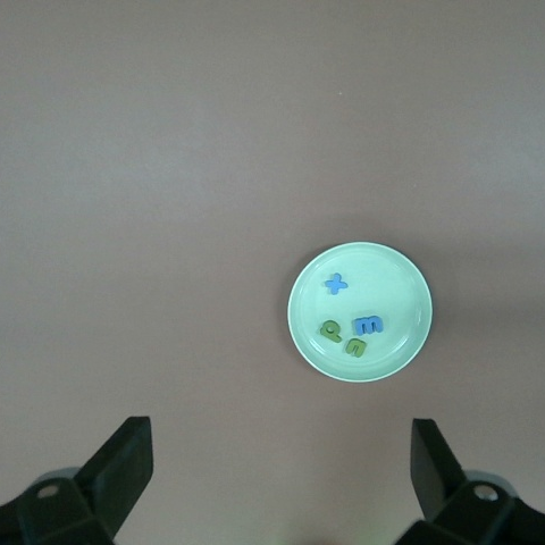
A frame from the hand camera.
width of the green plate at x=359, y=329: 200 mm.
the green plate at x=359, y=329 distance from viewpoint: 629 mm.
